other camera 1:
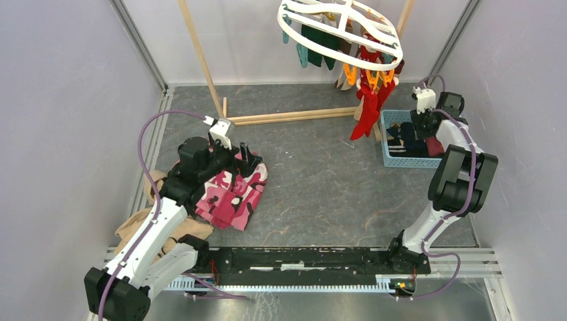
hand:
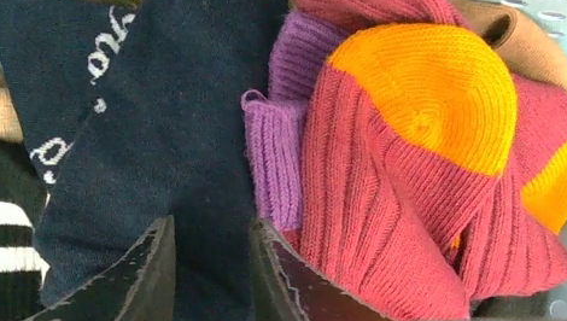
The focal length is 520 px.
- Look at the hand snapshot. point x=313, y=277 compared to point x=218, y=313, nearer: point x=313, y=277
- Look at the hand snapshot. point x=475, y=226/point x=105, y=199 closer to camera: point x=105, y=199
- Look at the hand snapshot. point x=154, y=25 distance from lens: 16.8 cm
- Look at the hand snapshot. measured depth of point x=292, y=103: 16.8 cm
